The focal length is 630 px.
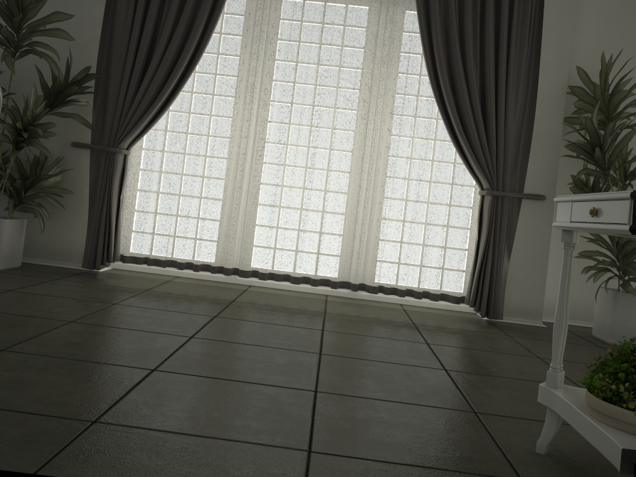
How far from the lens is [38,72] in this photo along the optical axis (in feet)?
14.7

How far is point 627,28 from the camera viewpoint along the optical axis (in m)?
4.96

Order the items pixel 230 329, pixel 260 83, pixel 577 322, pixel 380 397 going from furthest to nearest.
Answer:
pixel 577 322, pixel 260 83, pixel 230 329, pixel 380 397

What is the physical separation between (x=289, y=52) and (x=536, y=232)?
231cm

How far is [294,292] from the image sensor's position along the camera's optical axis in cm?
499

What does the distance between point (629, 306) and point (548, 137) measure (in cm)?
134

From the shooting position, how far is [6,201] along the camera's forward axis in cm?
487

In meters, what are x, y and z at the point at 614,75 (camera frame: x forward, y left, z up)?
(4.98, -2.37, 1.30)

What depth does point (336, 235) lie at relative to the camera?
4.78 m

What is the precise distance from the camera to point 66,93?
14.4ft

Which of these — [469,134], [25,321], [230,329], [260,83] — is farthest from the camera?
[260,83]

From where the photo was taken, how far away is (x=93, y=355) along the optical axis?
2497mm

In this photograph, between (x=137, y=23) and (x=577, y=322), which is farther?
(x=577, y=322)

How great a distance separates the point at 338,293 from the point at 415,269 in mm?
676

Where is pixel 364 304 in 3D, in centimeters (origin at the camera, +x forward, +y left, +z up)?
(479, -35, -49)

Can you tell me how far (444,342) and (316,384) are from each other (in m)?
1.40

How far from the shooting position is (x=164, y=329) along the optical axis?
122 inches

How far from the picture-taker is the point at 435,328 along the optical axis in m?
4.09

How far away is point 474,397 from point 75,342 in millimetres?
1650

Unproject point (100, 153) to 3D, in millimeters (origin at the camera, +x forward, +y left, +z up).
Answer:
(4654, 1632, 640)

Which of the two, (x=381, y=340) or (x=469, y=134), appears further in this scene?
(x=469, y=134)

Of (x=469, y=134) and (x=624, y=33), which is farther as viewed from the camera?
(x=624, y=33)

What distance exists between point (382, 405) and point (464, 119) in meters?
2.72
